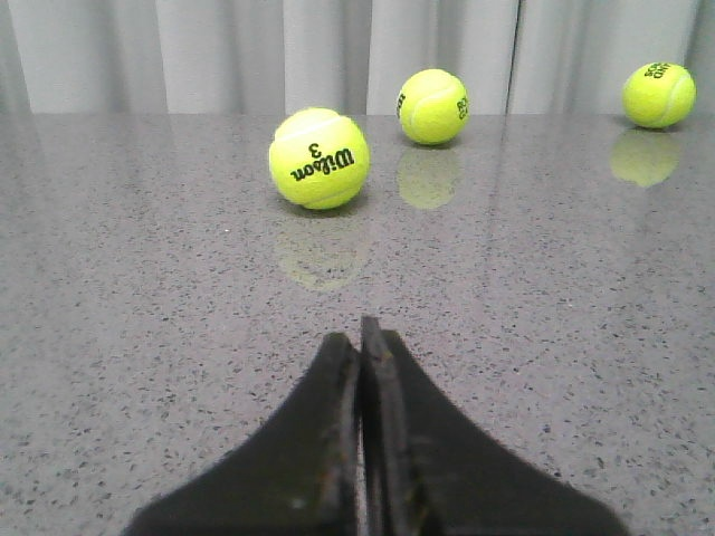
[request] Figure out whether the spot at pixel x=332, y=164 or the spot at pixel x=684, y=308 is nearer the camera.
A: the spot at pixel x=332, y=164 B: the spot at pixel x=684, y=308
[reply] B: the spot at pixel x=684, y=308
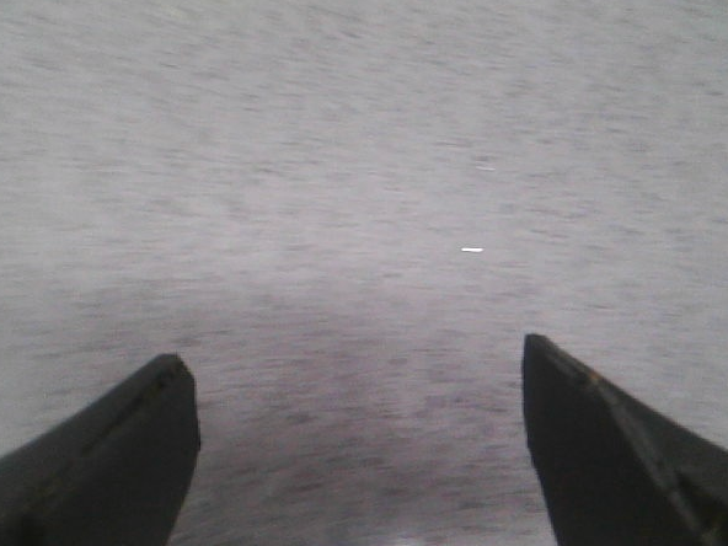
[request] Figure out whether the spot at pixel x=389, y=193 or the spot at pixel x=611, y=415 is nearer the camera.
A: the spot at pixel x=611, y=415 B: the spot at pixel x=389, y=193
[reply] A: the spot at pixel x=611, y=415
